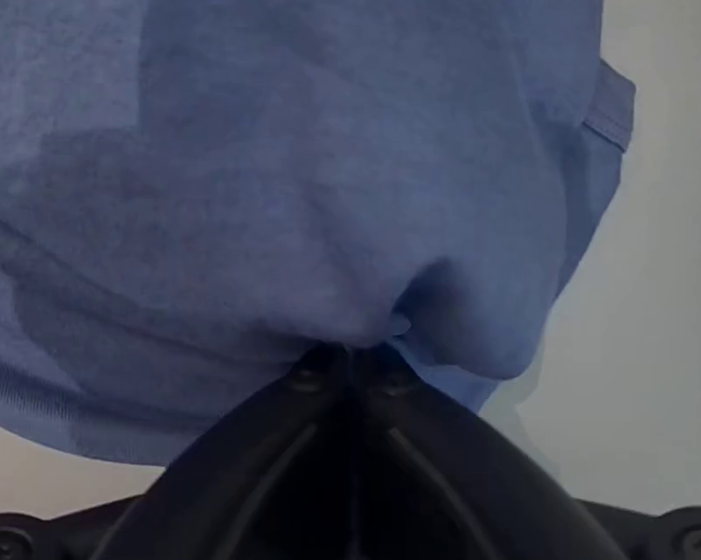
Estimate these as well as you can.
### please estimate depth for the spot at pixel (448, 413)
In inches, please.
About 3.6 inches

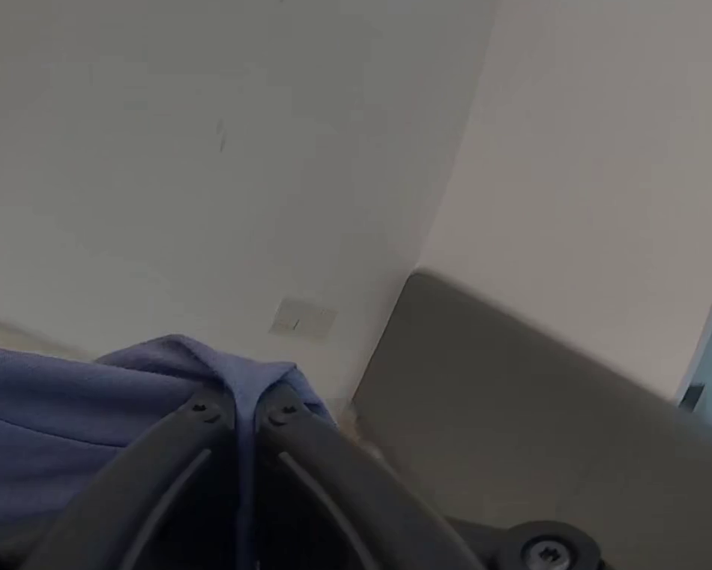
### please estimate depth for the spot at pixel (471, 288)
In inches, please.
About 44.1 inches

